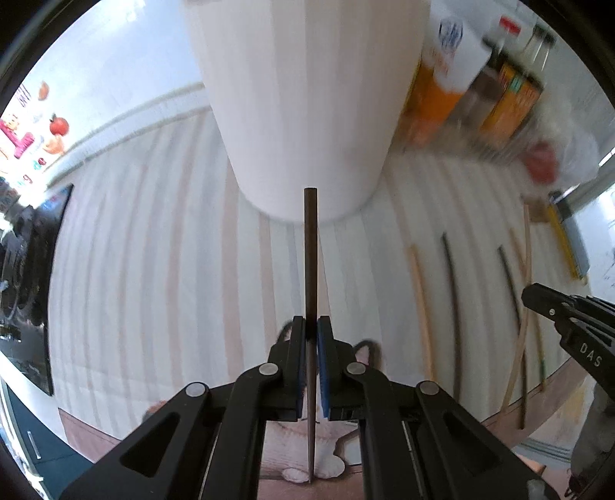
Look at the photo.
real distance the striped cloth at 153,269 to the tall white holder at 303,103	22.2 centimetres
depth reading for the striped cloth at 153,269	21.8 centimetres
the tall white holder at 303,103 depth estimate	11.0 centimetres
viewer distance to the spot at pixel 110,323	19.8 centimetres
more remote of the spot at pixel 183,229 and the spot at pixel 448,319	The spot at pixel 183,229
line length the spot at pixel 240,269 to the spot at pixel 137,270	13.1 centimetres
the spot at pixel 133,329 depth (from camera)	19.7 centimetres
